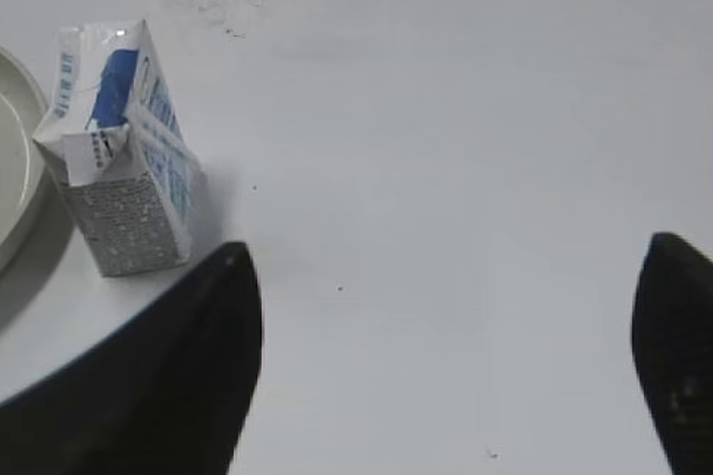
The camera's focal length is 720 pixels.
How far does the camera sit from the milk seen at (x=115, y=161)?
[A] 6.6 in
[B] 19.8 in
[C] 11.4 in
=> C
